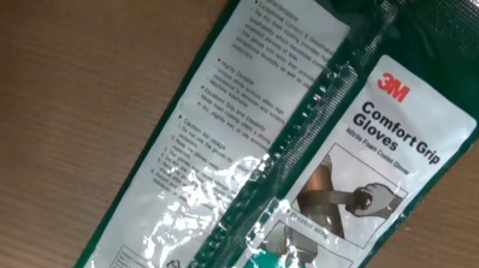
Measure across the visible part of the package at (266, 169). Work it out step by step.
Physical span ≈ 13.1 cm
Opposite edges: (177, 92), (369, 259)
Apparent span = √((369 − 177)² + (259 − 92)²) = 254 px
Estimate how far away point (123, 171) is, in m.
0.213
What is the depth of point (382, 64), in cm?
17.9
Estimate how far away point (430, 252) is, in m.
0.219
